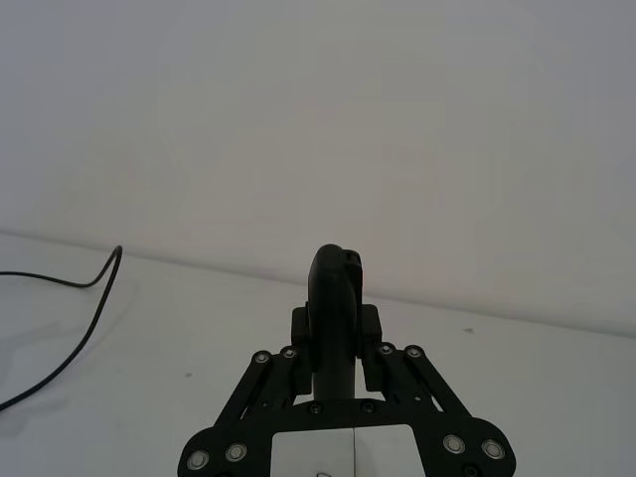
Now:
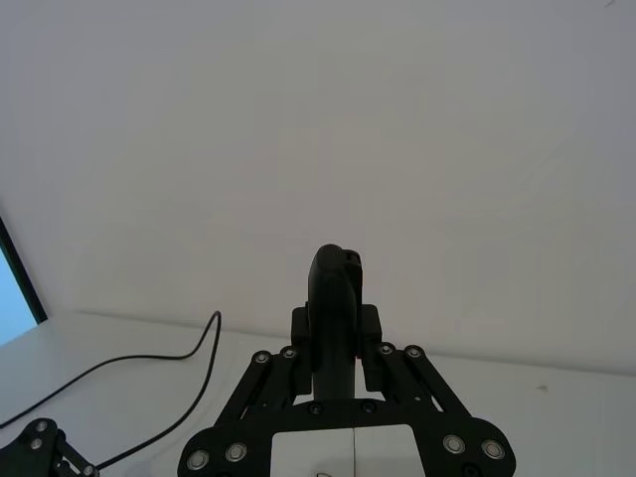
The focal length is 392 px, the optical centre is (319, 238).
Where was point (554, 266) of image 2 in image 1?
[496, 209]
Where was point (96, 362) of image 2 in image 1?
out of view
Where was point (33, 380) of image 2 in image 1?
out of view
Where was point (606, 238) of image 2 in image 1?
[550, 185]
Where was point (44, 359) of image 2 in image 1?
out of view
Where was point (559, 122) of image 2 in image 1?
[529, 53]
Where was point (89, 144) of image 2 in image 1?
out of view
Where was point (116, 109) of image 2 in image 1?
out of view
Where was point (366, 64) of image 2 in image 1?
out of view
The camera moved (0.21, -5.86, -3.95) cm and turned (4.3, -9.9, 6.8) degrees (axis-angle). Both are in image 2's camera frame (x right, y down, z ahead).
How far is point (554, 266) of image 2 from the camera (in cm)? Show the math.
In image 1: (496, 209)
Lens distortion: small
Without the rotation = (496, 209) rotated by (-4.3, 9.9, -6.8) degrees = (581, 210)
Shift in y = 210 - 266 = -56 px
Pixels from centre = 210 - 238 = -28 px
Depth = (focal length * move down - pixels from centre * move ahead) / shift = (392 * (-5.86) - (-28) * (-3.95)) / (-56) = (-2297.12 - 110.6) / (-56) = -2407.72 / (-56) = 43.0 cm
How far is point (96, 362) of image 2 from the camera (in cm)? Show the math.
In image 1: out of view, so can't triangulate
Depth by eye ~ 55.6 cm
